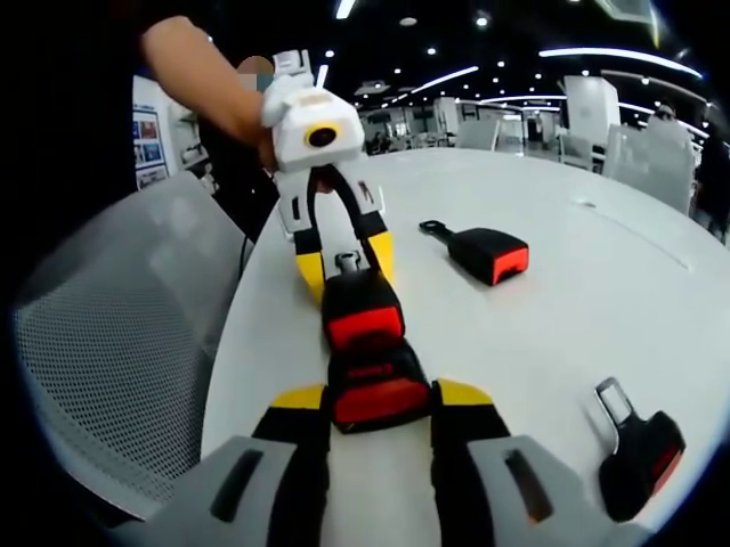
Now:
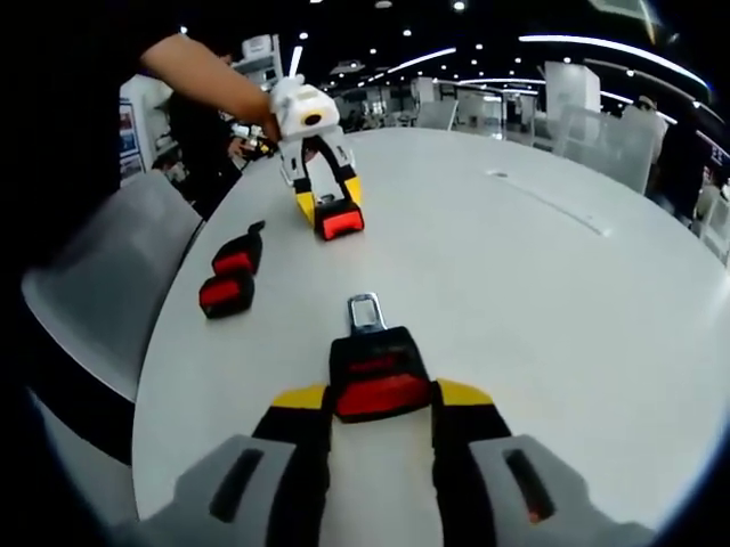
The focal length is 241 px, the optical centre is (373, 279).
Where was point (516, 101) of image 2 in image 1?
[536, 119]
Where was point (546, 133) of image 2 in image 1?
[575, 152]
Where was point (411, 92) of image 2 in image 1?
[434, 113]
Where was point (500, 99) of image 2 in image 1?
[520, 117]
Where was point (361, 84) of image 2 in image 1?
[384, 106]
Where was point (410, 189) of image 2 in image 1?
[519, 216]
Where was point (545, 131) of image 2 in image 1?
[574, 149]
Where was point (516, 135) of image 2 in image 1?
[538, 153]
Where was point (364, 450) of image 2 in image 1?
moved
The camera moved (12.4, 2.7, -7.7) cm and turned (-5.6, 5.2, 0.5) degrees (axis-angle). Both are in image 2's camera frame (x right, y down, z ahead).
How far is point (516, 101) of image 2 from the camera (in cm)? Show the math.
Same point in image 1: (536, 119)
Lens distortion: too large to triangulate
Estimated depth: about 375.4 cm
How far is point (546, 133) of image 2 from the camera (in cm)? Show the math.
Same point in image 1: (575, 152)
Lens distortion: too large to triangulate
Estimated depth: about 184.6 cm
